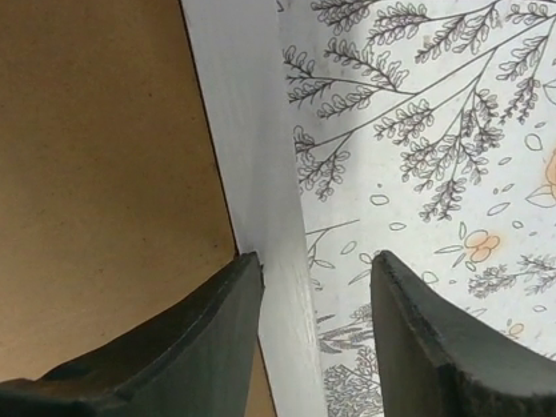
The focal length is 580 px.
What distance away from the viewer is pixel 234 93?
0.13m

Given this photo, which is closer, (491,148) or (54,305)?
(54,305)

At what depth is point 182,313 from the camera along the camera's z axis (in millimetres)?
101

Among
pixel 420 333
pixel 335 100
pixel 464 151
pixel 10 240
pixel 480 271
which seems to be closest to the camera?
pixel 420 333

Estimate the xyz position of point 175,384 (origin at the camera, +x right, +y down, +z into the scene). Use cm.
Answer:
(-1.3, 2.2, 7.5)

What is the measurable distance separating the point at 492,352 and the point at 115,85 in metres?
0.09

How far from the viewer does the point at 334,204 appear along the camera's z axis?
18.0cm

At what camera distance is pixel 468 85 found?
0.544 feet

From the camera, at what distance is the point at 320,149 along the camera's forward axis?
0.17 m

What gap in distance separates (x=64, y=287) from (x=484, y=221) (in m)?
0.14

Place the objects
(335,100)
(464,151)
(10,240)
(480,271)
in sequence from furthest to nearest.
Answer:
(480,271) → (464,151) → (335,100) → (10,240)

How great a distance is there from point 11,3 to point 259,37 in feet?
0.16

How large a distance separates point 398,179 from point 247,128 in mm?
64

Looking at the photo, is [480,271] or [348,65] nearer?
[348,65]

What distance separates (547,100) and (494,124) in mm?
19

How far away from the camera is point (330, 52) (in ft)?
0.48

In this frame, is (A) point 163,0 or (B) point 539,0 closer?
(A) point 163,0

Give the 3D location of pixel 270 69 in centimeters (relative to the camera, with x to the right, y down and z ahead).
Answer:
(-0.2, -3.1, 12.8)

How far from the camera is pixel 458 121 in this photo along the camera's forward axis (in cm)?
17.3

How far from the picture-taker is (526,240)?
0.22 metres

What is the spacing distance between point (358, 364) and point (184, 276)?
107mm

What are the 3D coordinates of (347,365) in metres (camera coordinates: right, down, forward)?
(0.029, 0.064, 0.236)

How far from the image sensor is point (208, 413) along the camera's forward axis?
0.09 meters
